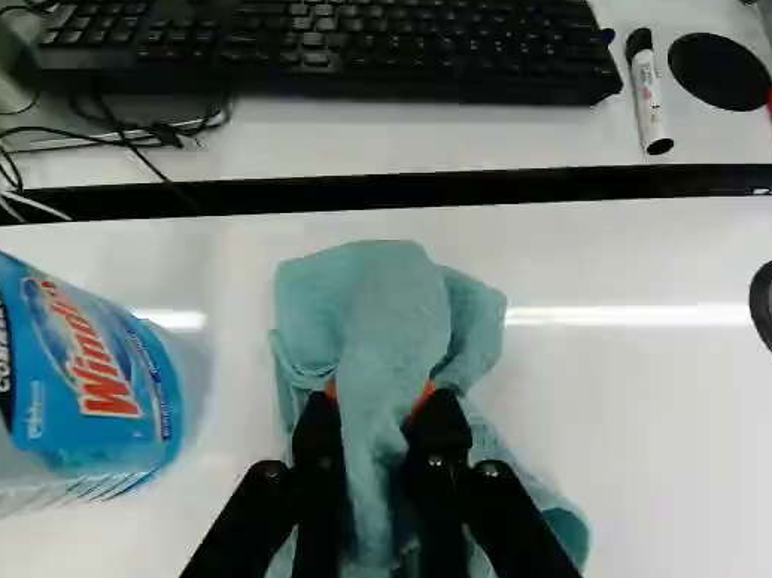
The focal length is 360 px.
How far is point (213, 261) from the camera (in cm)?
24.4
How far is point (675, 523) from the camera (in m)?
0.19
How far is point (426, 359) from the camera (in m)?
0.14
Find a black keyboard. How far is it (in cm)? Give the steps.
Pixel: (315, 37)
Opposite edges: (44, 33), (606, 46)
Size in the image = √((606 - 44)² + (46 - 33)²) = 562 px
Actual size ≈ 41.8 cm
Depth = focal length × actual size / size in the image = 360 × 41.8 / 562 = 26.8 cm
